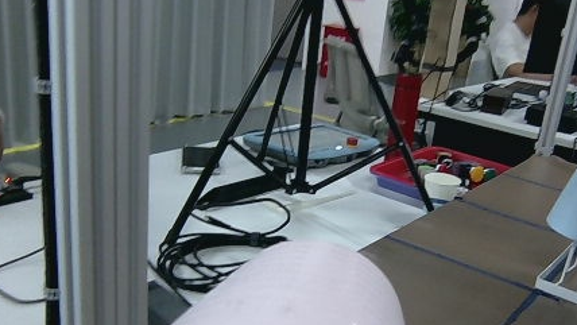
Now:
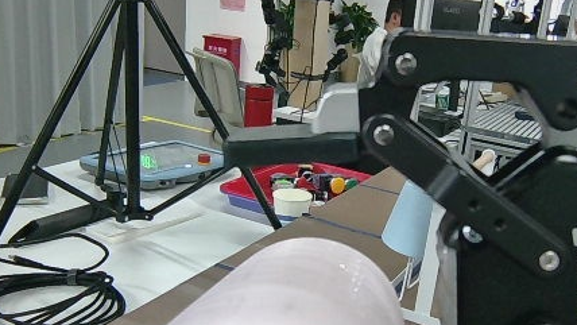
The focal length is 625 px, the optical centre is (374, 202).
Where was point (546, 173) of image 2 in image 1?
moved
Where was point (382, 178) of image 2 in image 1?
[523, 170]
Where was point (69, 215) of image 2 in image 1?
[244, 184]
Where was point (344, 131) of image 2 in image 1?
moved
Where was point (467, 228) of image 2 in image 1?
moved
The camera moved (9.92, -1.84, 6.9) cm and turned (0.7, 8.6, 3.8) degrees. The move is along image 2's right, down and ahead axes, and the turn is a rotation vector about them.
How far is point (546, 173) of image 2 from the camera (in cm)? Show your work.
In image 1: it moved, so can't triangulate
Estimated depth ≈ 17.0 cm
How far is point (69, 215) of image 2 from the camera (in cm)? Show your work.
In image 1: (244, 184)
Lens distortion: small
Corrected for the turn = (244, 184) rotated by (-0.7, -8.6, -3.8) degrees = (142, 203)
Shift in x = 142 − 69 = 73 px
Pixels from centre = 142 − 374 = -232 px
Depth = (focal length × move right − pixels from centre × move ahead) / shift = (625 × 9.92 − (-232) × 6.9) / 73 = (6200 − (-1600.8)) / 73 = 7800.8 / 73 = 106.9 cm
